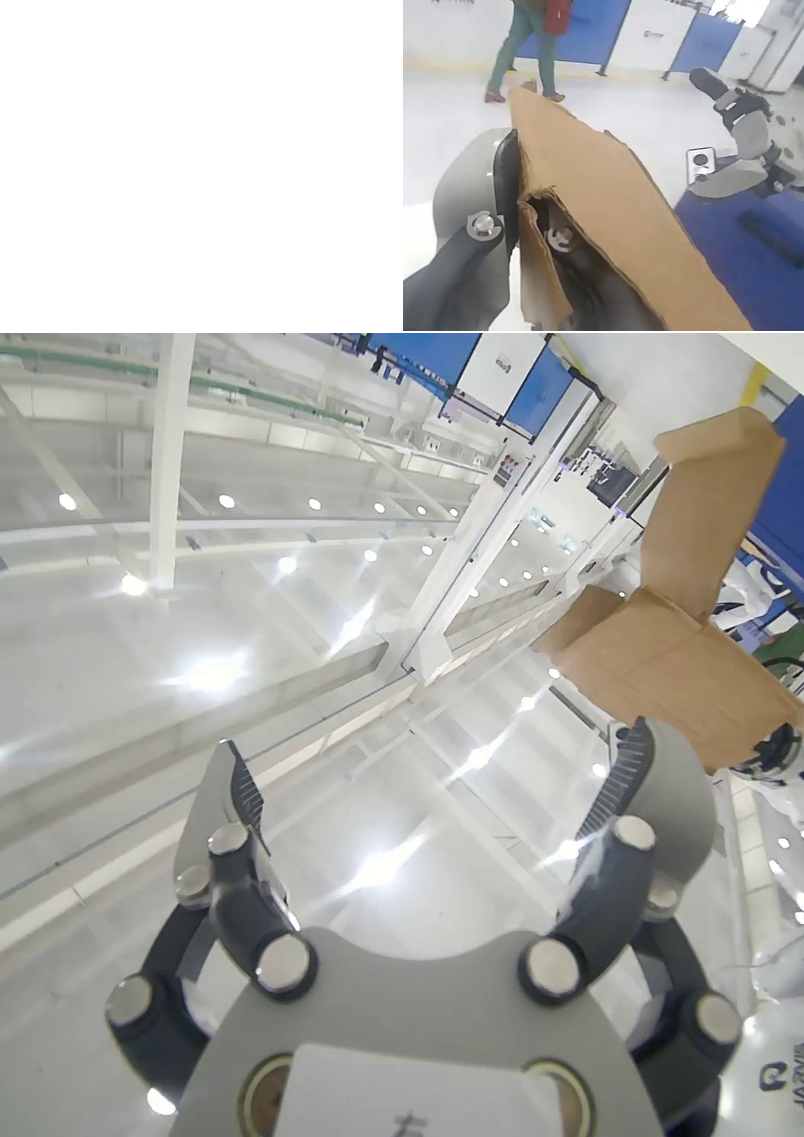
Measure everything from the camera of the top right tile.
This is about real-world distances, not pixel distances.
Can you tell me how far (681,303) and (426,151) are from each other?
1.99m

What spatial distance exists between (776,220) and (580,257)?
2.299 ft

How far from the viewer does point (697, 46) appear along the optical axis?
5.04m

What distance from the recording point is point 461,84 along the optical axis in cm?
271.7

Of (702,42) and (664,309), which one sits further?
(702,42)

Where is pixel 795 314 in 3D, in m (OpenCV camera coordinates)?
(0.362, 0.283, 0.667)

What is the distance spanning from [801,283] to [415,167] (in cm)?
171.0

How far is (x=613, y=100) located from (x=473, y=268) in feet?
11.83

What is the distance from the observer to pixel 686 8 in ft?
14.55

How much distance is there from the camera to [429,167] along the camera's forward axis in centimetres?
162.6

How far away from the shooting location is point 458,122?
214.0 centimetres

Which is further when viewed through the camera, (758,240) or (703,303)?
(758,240)

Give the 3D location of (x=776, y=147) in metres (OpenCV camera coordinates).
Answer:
(0.154, -0.017, 0.318)

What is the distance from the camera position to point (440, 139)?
1.89m

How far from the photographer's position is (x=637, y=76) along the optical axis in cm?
469.6

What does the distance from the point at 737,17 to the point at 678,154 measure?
3.71 m

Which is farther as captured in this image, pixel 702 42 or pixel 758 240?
pixel 702 42

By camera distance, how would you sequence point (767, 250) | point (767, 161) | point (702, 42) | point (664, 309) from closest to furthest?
point (664, 309) → point (767, 161) → point (767, 250) → point (702, 42)

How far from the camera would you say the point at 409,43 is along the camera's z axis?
99.66 inches

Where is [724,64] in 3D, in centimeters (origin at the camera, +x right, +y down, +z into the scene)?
(198.9, -167.9, 566.7)

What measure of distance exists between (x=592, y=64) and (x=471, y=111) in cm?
206.6

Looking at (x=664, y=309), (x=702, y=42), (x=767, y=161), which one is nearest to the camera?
(x=664, y=309)

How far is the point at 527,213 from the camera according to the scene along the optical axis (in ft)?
0.33
